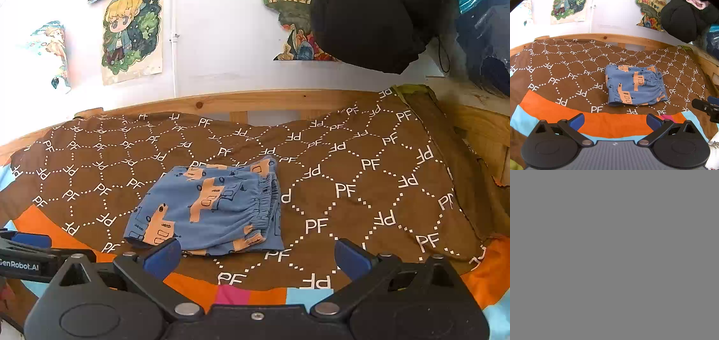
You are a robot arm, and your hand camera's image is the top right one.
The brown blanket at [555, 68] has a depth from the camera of 11.2 in.
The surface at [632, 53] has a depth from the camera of 21.3 in.
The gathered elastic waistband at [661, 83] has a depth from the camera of 13.0 in.
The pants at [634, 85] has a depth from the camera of 12.6 in.
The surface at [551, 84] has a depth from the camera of 9.6 in.
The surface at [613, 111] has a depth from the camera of 10.2 in.
